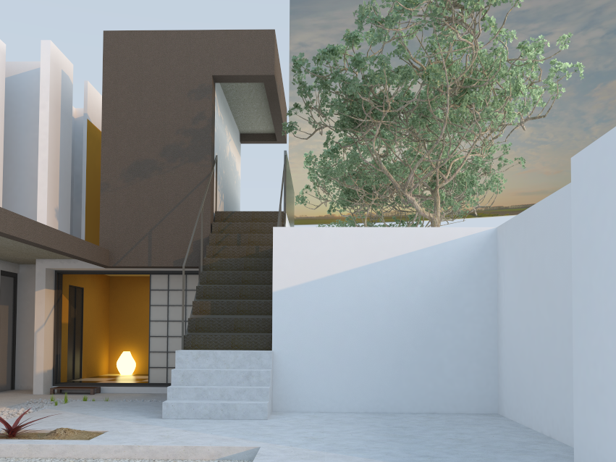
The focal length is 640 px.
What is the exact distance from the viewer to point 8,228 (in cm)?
682

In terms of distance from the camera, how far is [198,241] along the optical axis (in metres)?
10.0

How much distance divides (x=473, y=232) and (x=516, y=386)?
1955mm

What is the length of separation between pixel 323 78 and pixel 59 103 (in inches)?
180

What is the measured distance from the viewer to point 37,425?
6.24m

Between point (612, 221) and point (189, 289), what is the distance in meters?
7.77

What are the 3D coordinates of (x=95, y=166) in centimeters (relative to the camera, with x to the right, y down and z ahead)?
(-420, -126, 1283)

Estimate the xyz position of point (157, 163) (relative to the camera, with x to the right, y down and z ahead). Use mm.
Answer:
(-2371, -1053, 10247)

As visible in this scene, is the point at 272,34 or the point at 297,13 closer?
the point at 272,34

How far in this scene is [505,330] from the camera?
7.29 meters

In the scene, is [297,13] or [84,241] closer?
[84,241]

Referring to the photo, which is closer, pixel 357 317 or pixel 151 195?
pixel 357 317

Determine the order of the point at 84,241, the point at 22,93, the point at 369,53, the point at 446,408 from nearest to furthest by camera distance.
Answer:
the point at 446,408 < the point at 84,241 < the point at 22,93 < the point at 369,53

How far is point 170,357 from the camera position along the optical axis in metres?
10.5

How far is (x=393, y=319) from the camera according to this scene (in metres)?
7.67

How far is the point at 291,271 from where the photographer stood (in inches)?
307

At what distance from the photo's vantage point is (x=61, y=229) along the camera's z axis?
11.1 m

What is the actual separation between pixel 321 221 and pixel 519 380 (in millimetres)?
15917

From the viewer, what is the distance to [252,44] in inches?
414

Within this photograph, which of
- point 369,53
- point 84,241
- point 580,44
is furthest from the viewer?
point 369,53

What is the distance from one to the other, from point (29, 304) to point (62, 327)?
2.48 ft

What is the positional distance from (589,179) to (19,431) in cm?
544

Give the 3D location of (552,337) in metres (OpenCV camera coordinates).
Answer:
(2.25, 0.98, 5.81)
